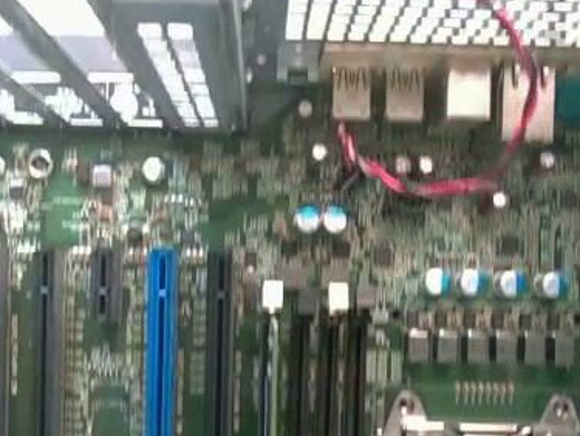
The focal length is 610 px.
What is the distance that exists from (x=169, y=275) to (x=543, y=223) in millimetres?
137

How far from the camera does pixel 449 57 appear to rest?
0.661ft

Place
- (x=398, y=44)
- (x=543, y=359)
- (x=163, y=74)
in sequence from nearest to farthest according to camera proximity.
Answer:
(x=163, y=74)
(x=398, y=44)
(x=543, y=359)

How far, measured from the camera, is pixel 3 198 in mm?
219

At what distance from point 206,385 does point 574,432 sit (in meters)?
0.13

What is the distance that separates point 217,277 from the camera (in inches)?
8.37

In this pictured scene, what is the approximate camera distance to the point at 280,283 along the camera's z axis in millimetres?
203

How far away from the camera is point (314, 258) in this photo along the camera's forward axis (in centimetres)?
22.2

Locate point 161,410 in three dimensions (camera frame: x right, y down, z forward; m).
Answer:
(-0.045, 0.068, 0.207)

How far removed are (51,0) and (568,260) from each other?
191mm

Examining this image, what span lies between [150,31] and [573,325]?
18.0 cm

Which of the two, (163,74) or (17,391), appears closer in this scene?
(163,74)

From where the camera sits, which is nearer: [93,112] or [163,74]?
[163,74]

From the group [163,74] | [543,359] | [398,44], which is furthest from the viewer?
[543,359]

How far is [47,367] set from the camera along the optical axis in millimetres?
205

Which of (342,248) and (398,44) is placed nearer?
(398,44)

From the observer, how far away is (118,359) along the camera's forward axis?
215mm

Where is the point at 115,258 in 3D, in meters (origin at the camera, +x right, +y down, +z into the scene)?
(-0.062, 0.014, 0.212)

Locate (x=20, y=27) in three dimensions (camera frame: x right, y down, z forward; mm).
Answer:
(-59, -41, 134)

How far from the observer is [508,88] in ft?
0.66

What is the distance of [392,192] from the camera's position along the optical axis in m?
0.23

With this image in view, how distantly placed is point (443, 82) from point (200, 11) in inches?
4.25

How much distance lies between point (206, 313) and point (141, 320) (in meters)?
0.02
